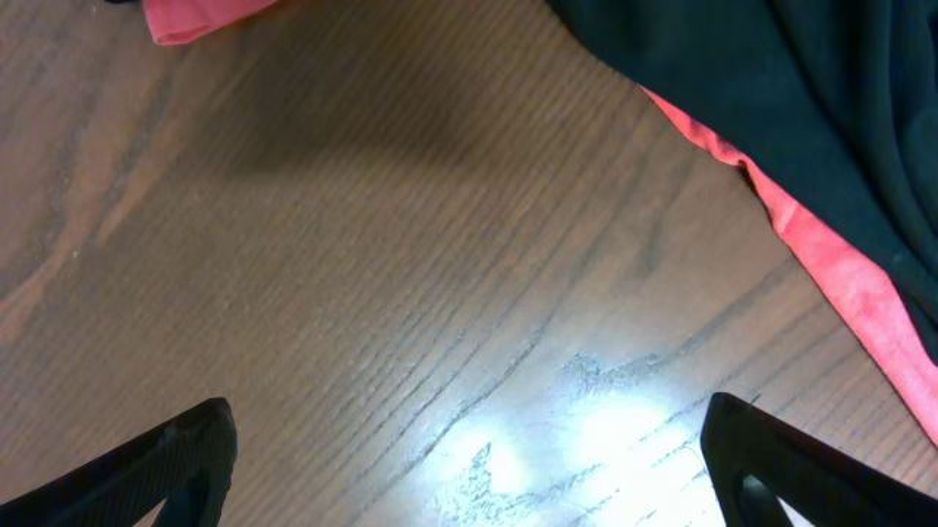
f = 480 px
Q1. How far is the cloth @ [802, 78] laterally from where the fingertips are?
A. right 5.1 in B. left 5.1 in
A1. A

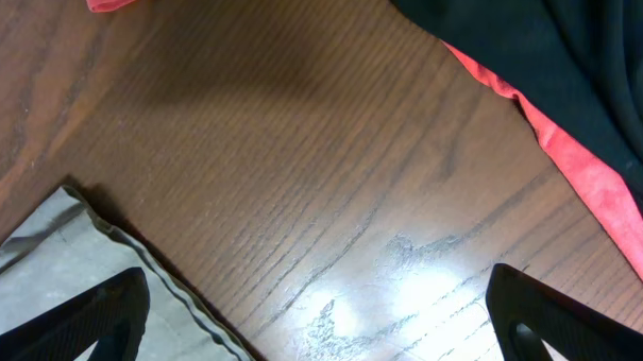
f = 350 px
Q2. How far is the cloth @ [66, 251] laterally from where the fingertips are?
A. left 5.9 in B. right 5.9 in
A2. A

